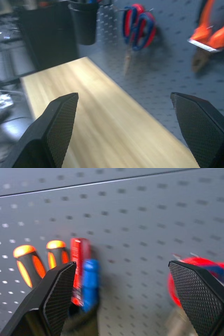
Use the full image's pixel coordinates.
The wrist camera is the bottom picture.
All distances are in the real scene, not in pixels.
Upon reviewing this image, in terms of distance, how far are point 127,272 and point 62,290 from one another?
5.72 inches

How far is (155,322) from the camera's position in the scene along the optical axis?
249 millimetres

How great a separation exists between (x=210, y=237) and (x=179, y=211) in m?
0.05

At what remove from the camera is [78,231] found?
20.2cm

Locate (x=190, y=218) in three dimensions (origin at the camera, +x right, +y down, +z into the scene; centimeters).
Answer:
(10.0, -4.3, 17.3)

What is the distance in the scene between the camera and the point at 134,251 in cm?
19.8

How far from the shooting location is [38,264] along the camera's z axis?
0.567 feet

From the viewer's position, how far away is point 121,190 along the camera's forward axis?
6.69 inches

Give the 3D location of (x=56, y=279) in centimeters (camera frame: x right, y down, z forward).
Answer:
(-2.9, 1.4, 7.2)

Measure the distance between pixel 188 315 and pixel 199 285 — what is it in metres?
0.02

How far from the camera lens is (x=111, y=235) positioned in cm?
19.4

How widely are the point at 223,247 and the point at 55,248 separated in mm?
223

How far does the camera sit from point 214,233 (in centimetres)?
17.4

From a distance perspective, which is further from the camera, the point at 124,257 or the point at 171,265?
the point at 124,257

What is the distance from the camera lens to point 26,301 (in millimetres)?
61

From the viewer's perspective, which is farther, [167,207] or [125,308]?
[125,308]

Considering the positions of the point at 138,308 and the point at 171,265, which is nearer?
the point at 171,265

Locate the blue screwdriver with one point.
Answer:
(90,284)
